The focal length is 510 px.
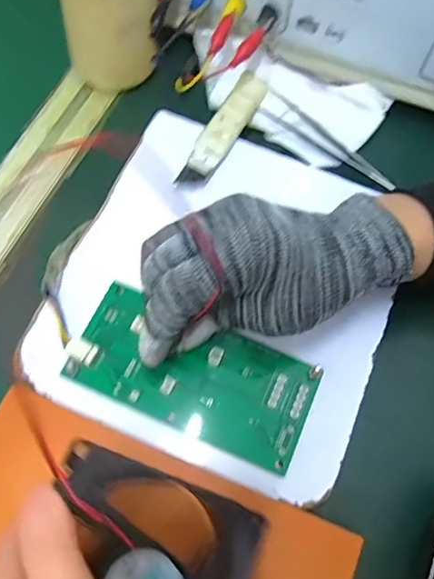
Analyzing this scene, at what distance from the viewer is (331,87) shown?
0.39 meters

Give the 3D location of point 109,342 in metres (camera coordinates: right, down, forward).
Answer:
(-0.062, 0.031, 0.289)

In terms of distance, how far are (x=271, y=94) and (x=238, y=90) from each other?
25 mm

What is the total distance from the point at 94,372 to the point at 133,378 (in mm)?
22

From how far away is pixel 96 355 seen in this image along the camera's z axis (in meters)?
0.28

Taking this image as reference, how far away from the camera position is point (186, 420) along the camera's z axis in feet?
0.91

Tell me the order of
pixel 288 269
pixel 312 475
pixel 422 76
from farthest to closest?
pixel 422 76
pixel 312 475
pixel 288 269

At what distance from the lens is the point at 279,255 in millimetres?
239

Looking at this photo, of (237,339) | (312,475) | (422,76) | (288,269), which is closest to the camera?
(288,269)

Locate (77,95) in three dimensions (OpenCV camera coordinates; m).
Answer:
(-0.105, -0.143, 0.397)

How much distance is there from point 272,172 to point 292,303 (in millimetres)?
196

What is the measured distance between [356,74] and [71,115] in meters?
0.21

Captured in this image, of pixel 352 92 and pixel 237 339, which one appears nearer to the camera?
pixel 237 339

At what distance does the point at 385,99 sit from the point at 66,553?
36.3 cm

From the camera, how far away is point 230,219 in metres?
0.24

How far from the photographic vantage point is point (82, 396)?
0.912 ft

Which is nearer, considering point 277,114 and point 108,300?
point 108,300

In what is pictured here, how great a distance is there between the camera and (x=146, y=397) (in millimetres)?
280

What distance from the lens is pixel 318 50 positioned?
15.46 inches

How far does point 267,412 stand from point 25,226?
0.20m

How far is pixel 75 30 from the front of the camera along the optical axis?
1.218ft

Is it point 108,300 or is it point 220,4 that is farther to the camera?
point 220,4

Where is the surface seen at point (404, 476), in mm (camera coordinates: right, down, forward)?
(109, 109, 289)
